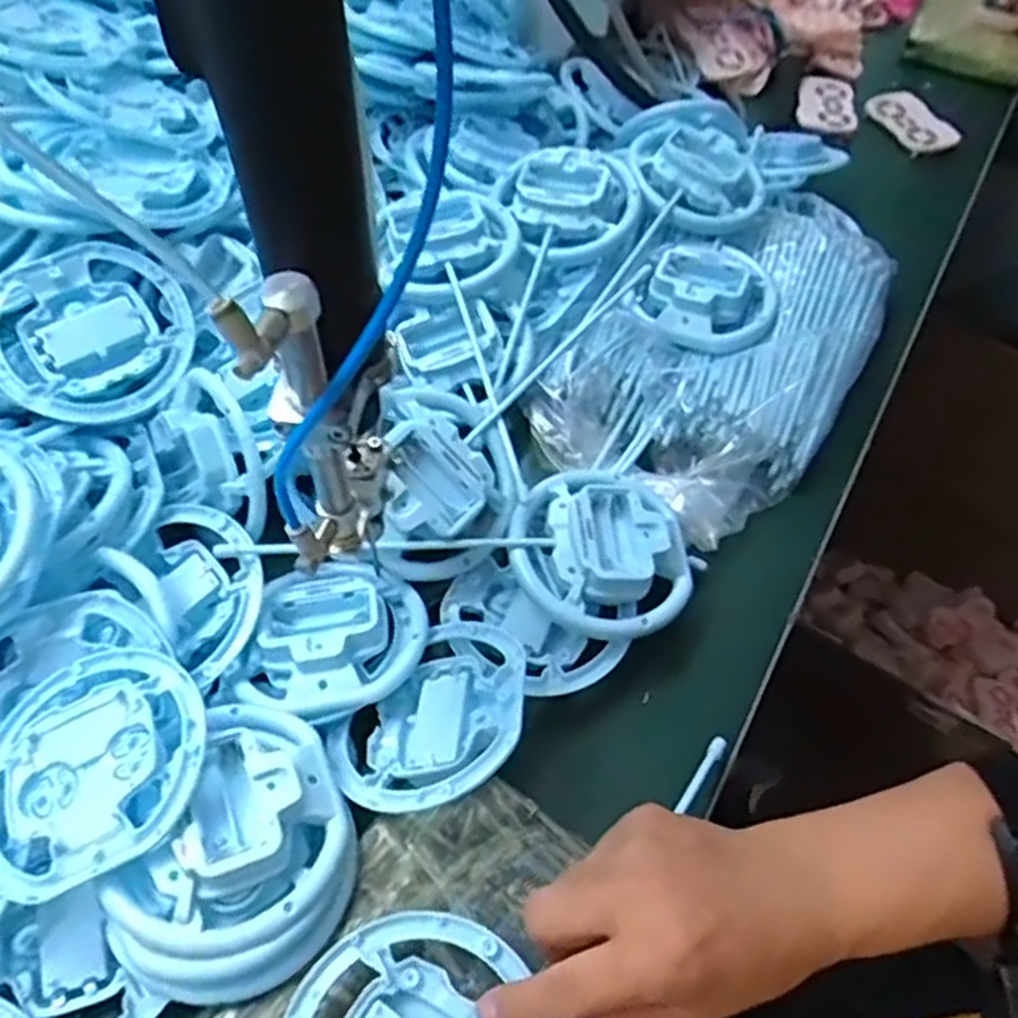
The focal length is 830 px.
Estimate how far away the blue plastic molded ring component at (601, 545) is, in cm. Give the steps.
Edges: (509, 557), (689, 557)
True size ≈ 10.0 cm
Size in the image = 689 − 509 = 180 px
Depth = focal length × true size / size in the image = 830 × 10.0 / 180 = 46.1 cm
